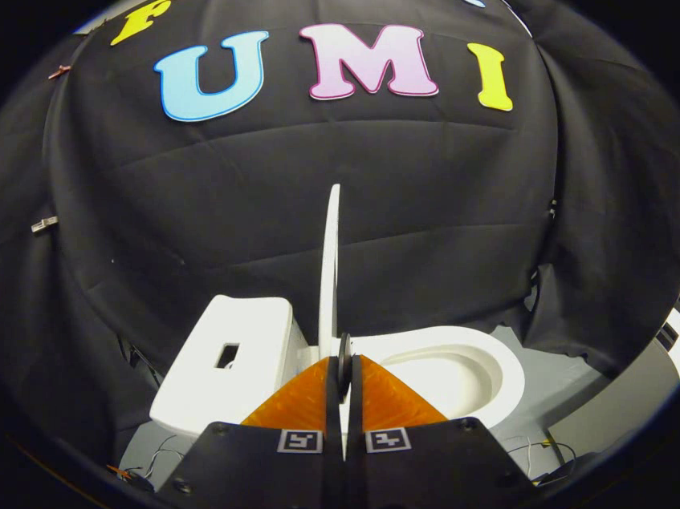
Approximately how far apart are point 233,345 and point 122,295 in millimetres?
617

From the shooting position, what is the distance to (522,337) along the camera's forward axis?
0.994 m

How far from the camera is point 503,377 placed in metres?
0.424

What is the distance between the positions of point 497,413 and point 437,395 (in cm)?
18.1

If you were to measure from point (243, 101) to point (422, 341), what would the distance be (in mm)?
820

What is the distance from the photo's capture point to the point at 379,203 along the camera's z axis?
72.0cm

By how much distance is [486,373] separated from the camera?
19.65 inches

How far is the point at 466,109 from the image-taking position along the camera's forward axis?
2.031 ft

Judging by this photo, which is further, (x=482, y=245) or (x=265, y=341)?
(x=482, y=245)

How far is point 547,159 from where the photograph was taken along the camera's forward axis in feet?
2.357

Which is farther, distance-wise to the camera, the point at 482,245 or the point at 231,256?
the point at 482,245

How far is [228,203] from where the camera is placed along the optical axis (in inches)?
25.01

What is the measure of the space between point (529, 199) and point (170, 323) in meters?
1.414

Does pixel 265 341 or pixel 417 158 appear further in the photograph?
pixel 417 158

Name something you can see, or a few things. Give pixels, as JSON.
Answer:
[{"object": "toilet lid", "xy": [330, 267]}]

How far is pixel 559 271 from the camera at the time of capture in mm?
850

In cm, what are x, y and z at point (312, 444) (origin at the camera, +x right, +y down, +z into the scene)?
(-0.9, 6.8, 6.1)

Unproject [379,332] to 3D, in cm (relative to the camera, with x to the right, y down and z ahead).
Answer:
(14.5, 33.1, 93.0)
